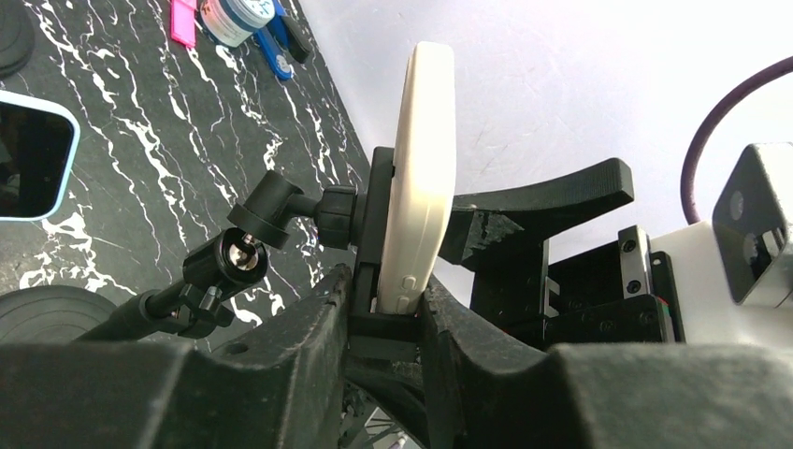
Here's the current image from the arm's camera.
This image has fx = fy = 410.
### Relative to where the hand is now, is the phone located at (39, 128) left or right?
left

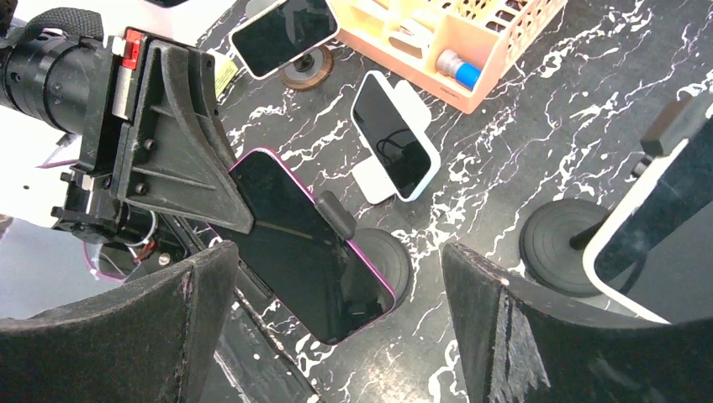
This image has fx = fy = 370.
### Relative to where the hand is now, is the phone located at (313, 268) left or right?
left

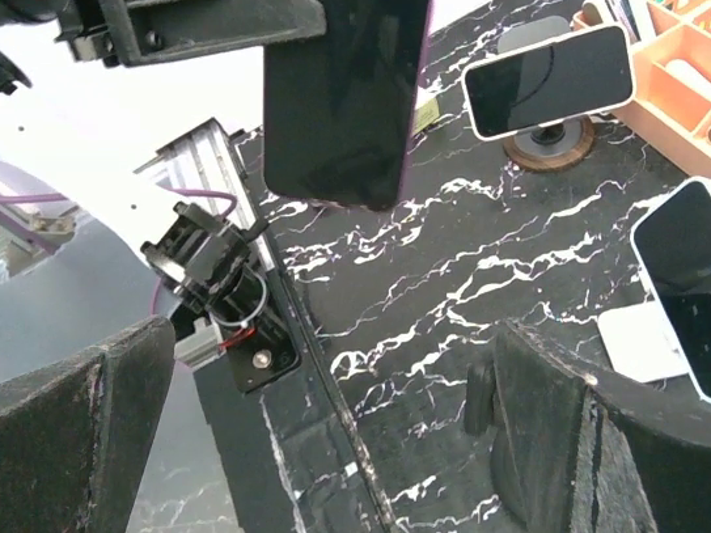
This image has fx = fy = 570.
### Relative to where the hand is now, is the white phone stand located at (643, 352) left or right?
right

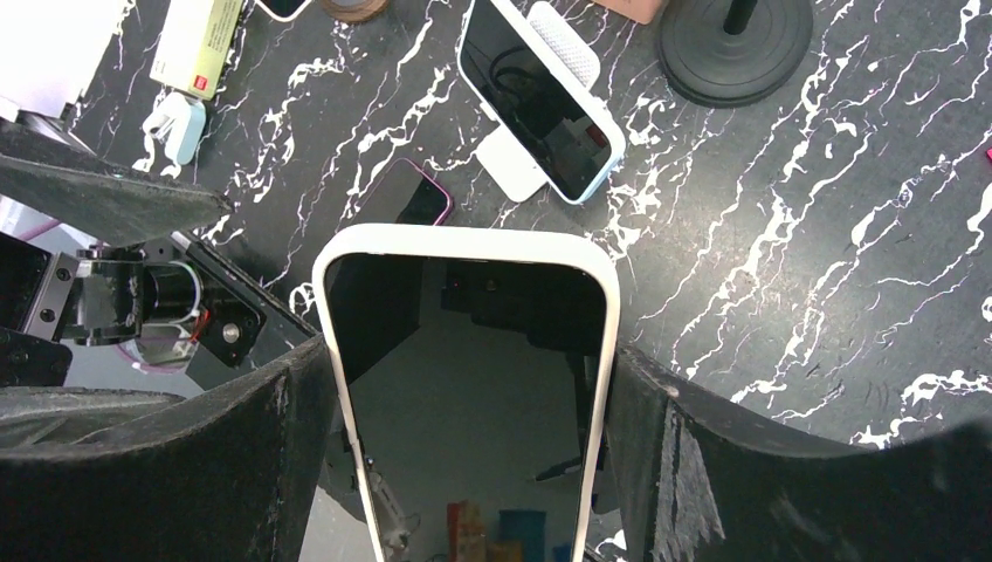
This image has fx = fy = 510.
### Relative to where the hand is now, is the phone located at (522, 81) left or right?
right

